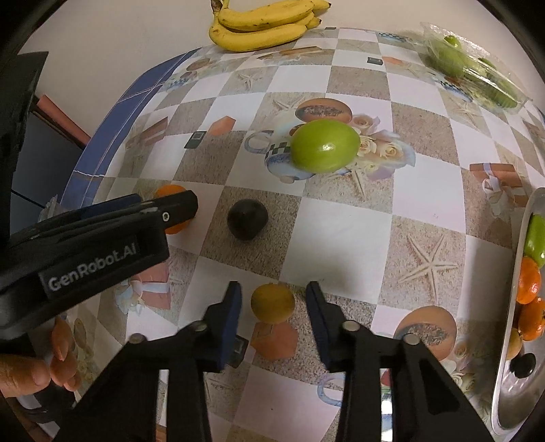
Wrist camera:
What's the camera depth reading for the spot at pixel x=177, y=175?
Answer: The spot at pixel x=177, y=175 sits about 188 mm away.
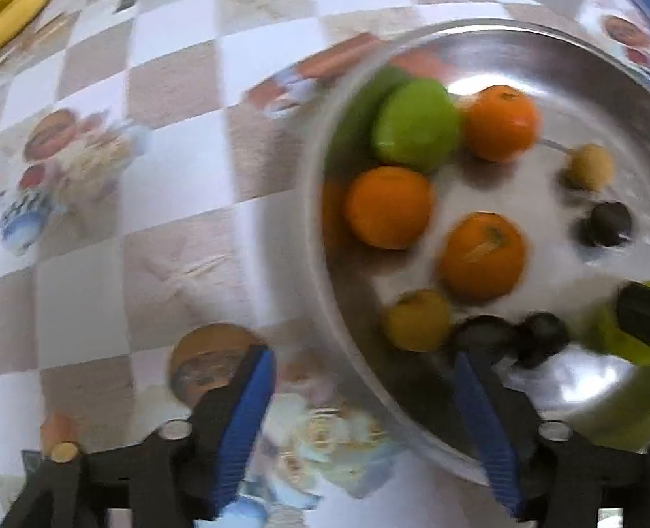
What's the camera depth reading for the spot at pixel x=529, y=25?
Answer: The spot at pixel x=529, y=25 sits about 172 mm away.
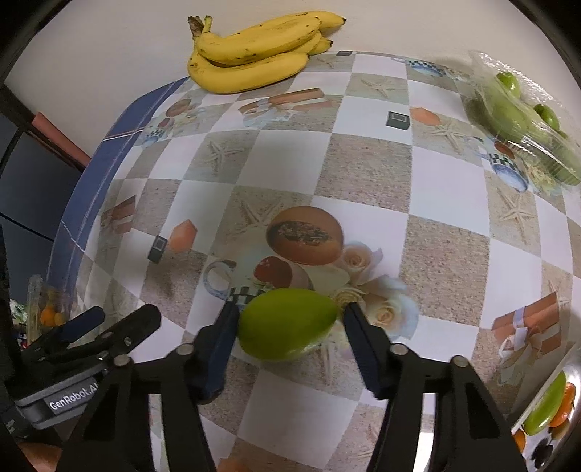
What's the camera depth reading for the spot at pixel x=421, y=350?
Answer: The spot at pixel x=421, y=350 sits about 105 mm away.
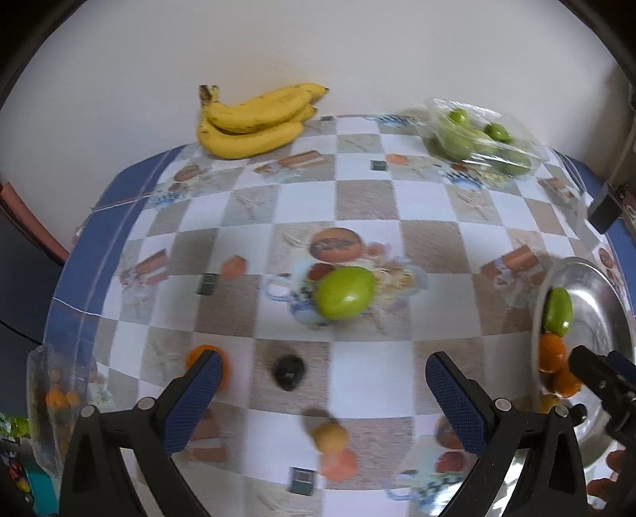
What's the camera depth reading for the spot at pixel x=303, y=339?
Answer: The spot at pixel x=303, y=339 sits about 194 mm away.
